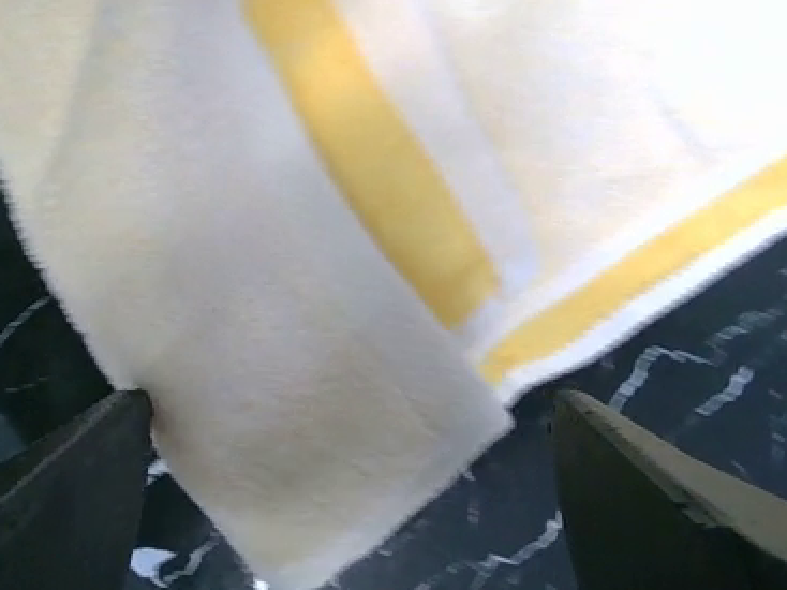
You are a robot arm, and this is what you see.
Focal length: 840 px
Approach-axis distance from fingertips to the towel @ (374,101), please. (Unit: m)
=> 0.055 metres
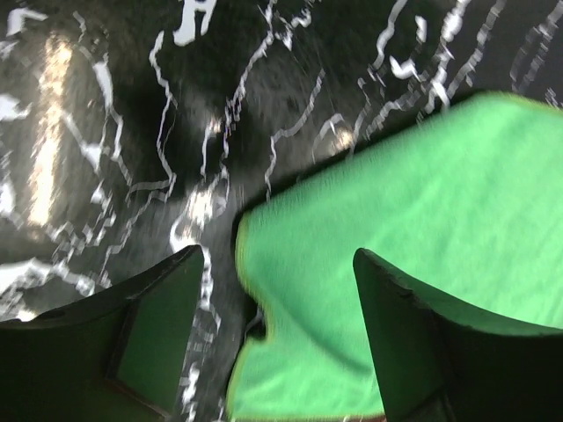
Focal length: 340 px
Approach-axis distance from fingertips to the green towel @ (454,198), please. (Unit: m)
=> 0.081 metres
